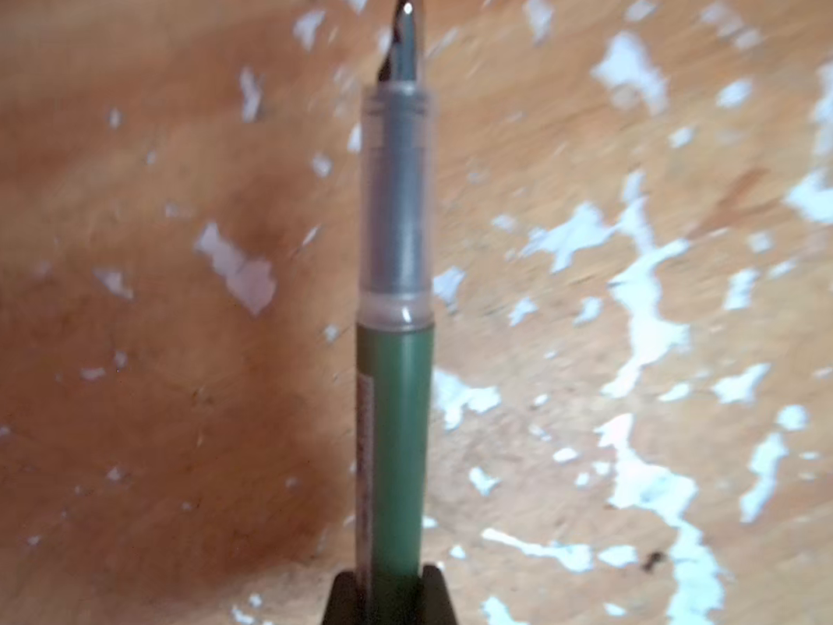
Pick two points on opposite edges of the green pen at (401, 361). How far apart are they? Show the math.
Real size ≈ 1.1 cm
Edge pixels: (357, 361), (432, 361)
Apparent size = 432 − 357 = 75 px
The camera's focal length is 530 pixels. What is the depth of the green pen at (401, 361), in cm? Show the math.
Distance = focal length × real size ÷ apparent size = 530 × 1.1 ÷ 75 = 7.8 cm
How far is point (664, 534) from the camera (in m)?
0.134
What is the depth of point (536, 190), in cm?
11.9
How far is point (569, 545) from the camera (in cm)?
13.0
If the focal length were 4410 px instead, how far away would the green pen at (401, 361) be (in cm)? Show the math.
Distance = focal length × real size ÷ apparent size = 4410 × 1.1 ÷ 75 = 64.7 cm
